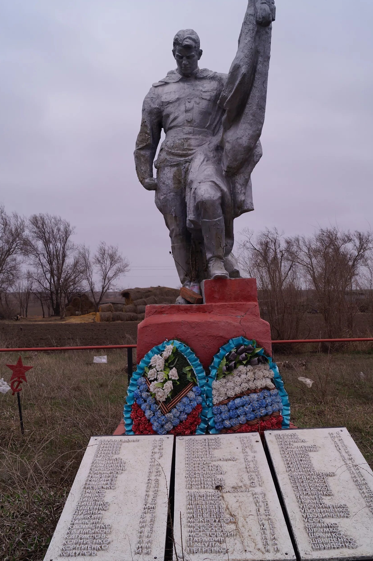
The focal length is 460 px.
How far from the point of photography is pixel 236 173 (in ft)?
10.2

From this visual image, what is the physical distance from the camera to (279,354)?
956cm

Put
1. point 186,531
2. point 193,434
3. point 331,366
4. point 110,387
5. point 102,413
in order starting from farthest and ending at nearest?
point 331,366 > point 110,387 > point 102,413 > point 193,434 > point 186,531

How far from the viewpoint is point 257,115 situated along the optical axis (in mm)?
2899

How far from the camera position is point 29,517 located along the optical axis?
83.2 inches

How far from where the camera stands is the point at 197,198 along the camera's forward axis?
2.97m

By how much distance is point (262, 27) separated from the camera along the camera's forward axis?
106 inches

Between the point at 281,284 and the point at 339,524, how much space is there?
29.0 feet

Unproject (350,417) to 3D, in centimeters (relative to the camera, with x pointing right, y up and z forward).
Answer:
(161, -135, 446)

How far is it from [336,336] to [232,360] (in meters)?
8.29

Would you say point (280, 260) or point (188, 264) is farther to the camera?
point (280, 260)

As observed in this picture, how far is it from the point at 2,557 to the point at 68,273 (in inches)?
879

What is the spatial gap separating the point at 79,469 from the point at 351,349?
8512 mm

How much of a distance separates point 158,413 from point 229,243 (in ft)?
4.52

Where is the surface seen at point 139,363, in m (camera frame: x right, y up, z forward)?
(-0.28, -0.50, 2.74)

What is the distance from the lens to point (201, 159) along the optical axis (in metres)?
3.16

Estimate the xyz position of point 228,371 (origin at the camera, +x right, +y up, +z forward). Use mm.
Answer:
(239, -518, 2610)

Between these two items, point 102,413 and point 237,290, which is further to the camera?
point 102,413

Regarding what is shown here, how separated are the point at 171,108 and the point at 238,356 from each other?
185 centimetres

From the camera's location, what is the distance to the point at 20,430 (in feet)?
13.8

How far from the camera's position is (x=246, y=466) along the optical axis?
1.95 metres

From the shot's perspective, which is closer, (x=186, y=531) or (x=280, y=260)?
(x=186, y=531)

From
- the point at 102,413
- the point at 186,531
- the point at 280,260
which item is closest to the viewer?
the point at 186,531
